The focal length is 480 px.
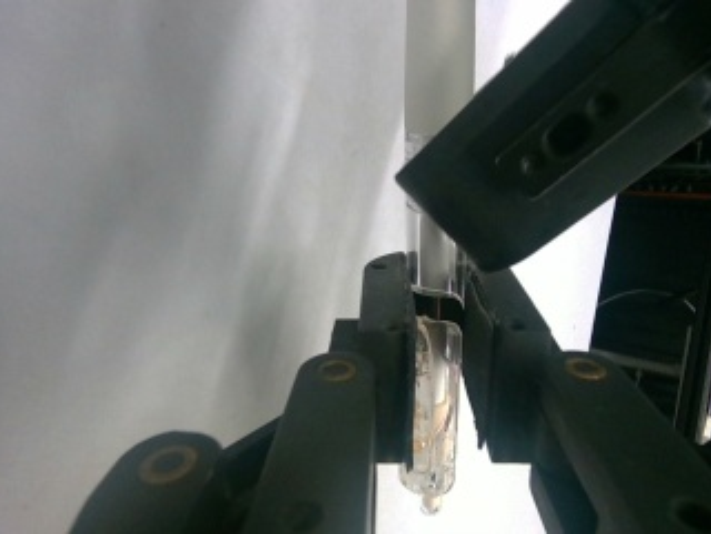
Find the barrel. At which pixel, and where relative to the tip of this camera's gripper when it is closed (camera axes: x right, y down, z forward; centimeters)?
(438, 67), offset (-0.2, -4.1, -2.8)

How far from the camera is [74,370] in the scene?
0.301 feet

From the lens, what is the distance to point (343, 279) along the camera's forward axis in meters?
0.14

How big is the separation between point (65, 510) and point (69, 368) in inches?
1.07

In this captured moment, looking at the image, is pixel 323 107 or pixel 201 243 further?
pixel 323 107

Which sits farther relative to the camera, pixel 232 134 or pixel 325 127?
pixel 325 127

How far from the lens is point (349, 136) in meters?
0.14

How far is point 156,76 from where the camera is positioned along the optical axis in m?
0.10

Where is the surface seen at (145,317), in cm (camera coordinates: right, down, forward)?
(-4.2, 1.0, 10.0)

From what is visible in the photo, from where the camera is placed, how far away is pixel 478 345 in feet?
0.27

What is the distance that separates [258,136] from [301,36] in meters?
0.03

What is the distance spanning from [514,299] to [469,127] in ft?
0.11

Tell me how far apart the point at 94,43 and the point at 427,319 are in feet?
0.25

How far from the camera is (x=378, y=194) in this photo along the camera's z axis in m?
0.15

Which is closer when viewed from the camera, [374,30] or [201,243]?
[201,243]

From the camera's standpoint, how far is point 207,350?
11.2 cm

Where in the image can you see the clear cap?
(432, 410)

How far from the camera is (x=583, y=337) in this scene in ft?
1.31

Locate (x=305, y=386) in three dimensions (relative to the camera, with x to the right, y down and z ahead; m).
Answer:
(-0.007, 0.016, 0.067)
